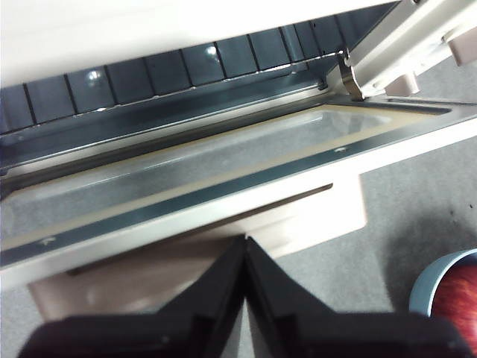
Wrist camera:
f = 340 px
the handle seen at (298, 177) left-right relation to gripper:
right
the handle seen at (298, 177) forward offset from the fingertips along the gripper's axis:
0.3 inches
TCP vertical move in camera frame for the handle seen at (298, 177):
up
